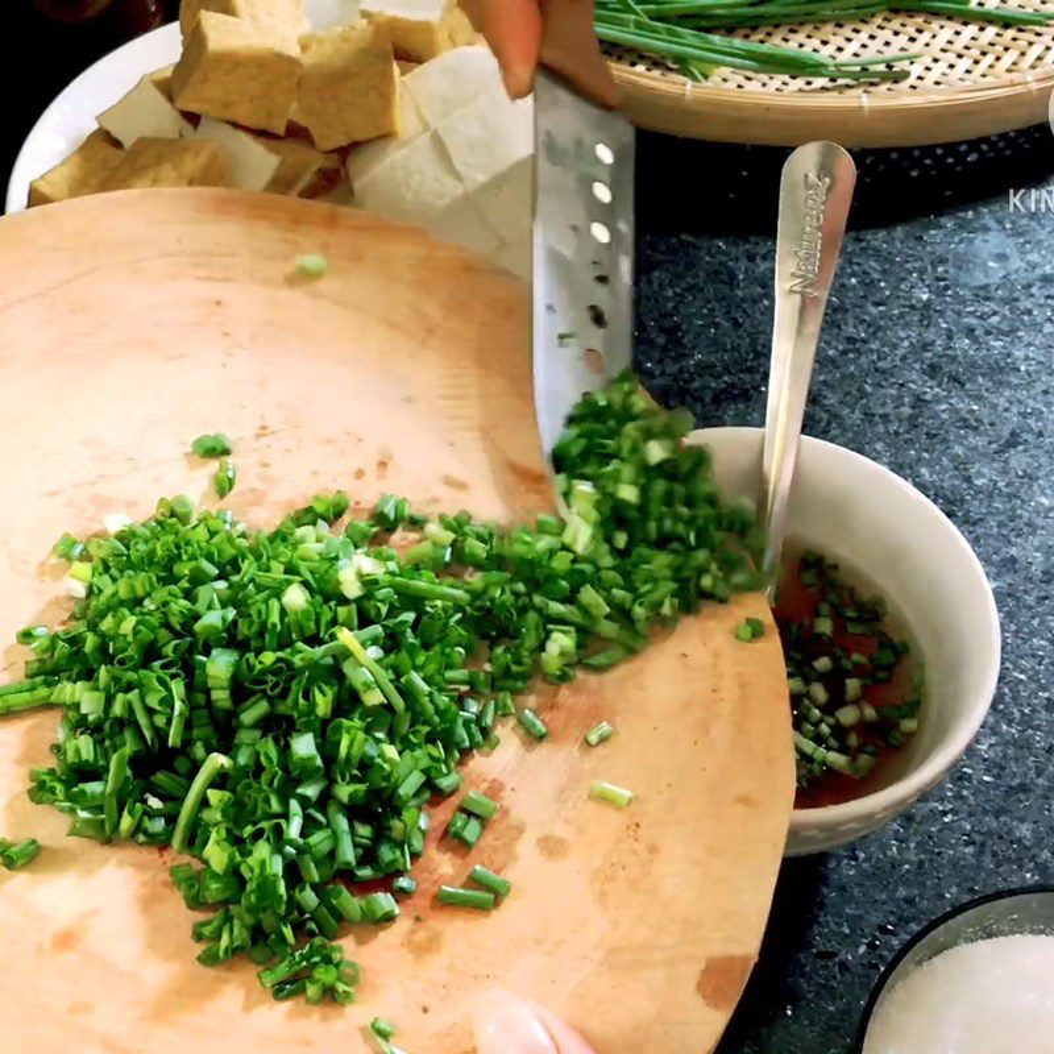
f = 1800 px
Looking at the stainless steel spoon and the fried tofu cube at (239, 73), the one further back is the fried tofu cube.
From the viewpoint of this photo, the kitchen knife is 0.564m away.
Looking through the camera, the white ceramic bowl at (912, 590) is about 0.561m away.
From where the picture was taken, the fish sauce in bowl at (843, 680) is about 0.572m away.
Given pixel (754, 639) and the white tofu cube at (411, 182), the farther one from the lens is the white tofu cube at (411, 182).
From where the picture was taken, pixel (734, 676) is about 0.524m away.
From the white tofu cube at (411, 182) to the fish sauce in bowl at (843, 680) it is 0.240m.
